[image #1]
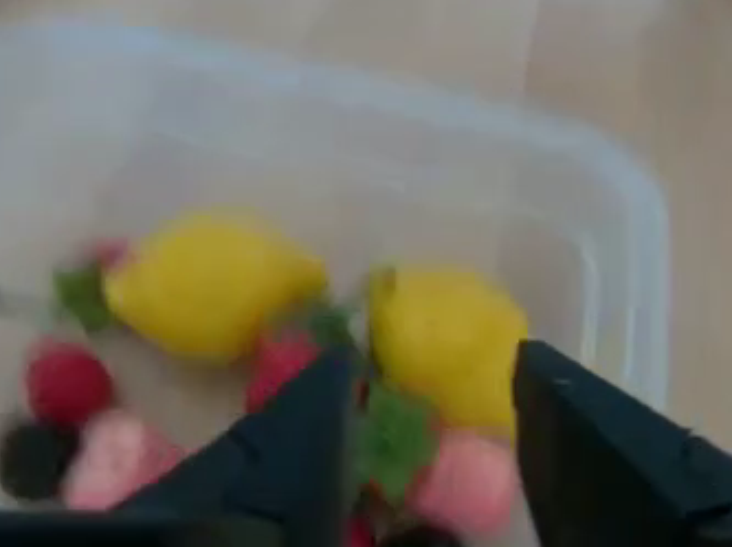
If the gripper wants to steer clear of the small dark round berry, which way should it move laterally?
right

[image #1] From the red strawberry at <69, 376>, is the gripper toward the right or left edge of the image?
right

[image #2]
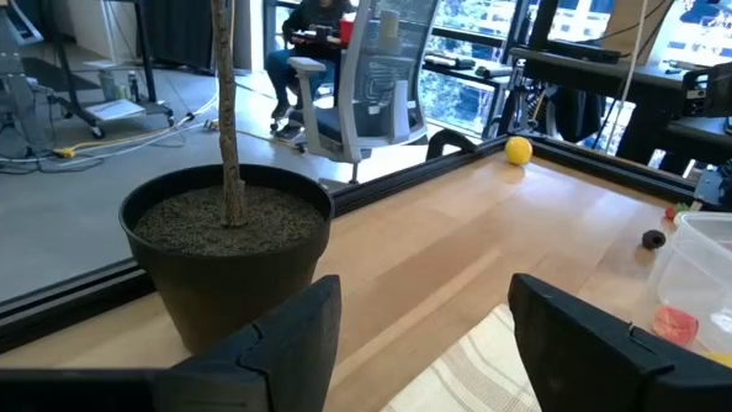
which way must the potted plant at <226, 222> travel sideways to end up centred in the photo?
right

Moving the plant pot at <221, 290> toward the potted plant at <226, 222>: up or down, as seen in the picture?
up

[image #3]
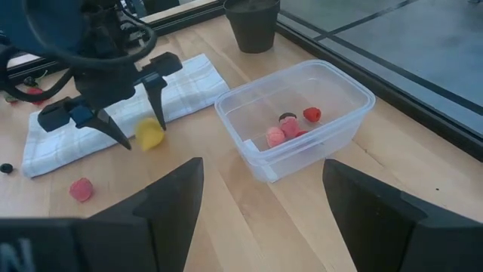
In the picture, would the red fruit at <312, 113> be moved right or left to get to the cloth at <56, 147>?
left

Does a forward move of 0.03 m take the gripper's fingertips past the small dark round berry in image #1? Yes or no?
no

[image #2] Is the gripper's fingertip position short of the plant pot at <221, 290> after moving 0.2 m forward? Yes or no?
no

